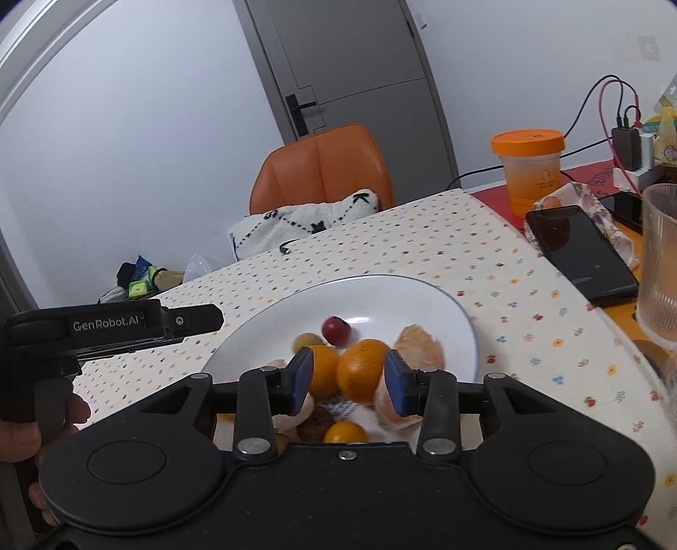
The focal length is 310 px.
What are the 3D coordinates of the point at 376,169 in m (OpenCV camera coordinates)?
(0.073, -0.288, 0.792)

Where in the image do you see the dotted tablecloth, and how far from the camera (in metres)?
[423, 254], 0.356 metres

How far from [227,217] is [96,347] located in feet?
5.703

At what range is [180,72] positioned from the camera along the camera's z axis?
127.7 centimetres

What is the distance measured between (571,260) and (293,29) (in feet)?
5.545

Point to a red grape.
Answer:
(335, 330)

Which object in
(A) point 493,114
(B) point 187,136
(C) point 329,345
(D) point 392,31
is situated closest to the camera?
(C) point 329,345

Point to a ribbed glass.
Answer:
(660, 262)

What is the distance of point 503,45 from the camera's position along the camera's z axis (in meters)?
0.737

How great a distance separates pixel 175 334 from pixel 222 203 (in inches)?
66.75

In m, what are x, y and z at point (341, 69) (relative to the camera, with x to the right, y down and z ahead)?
(-0.036, -1.078, 1.370)

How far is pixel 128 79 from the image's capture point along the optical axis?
1.222 metres

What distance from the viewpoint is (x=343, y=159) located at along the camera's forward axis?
87.2 cm

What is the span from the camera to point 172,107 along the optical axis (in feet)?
4.465

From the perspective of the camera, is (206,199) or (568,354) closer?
(568,354)

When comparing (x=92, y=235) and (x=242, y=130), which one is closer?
(x=242, y=130)

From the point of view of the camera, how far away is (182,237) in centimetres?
170.8

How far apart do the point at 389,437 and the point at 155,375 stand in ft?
0.952

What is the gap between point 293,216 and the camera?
866mm

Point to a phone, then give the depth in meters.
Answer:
(580, 252), 0.234 meters

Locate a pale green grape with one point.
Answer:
(308, 341)

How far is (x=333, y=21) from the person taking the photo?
123.6cm
